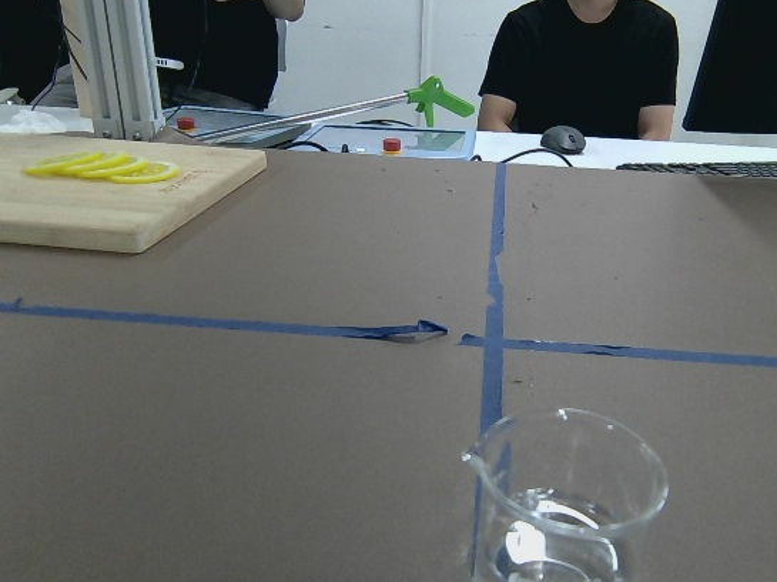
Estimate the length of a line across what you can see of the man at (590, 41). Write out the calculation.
Physical size ≈ 44.2 cm
Opposite edges: (497, 36), (677, 46)
Size in pixels = √((677 − 497)² + (46 − 36)²) = 180 px
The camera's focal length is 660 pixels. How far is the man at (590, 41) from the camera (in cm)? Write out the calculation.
Distance from the camera = focal length × physical size ÷ size in pixels = 660 × 44.2 ÷ 180 = 162.1 cm
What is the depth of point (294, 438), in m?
0.275
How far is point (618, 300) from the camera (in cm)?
41.3
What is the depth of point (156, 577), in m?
0.209
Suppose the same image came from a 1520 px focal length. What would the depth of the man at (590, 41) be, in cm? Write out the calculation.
Distance from the camera = focal length × physical size ÷ size in pixels = 1520 × 44.2 ÷ 180 = 373.2 cm
